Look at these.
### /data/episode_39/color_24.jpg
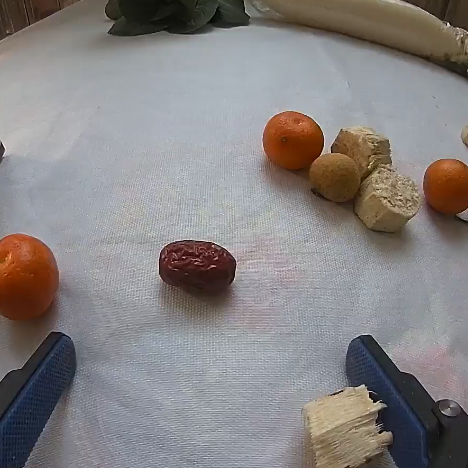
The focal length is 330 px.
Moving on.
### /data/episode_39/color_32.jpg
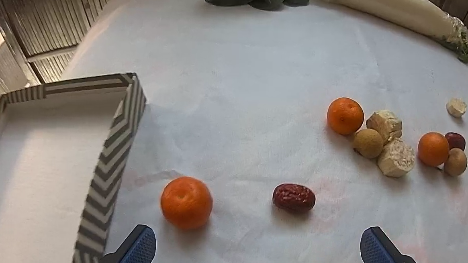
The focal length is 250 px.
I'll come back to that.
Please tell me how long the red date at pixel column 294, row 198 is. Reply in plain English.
Approximately 3.0 cm.
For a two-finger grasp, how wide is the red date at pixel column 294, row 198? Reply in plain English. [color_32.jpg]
I'd estimate 2.0 cm.
